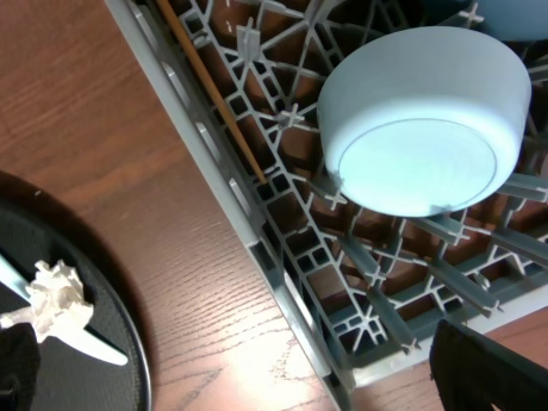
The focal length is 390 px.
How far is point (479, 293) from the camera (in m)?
0.24
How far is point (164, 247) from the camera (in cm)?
33.4
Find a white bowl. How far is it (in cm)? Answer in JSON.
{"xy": [424, 99], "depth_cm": 18.3}
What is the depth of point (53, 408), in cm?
36.7
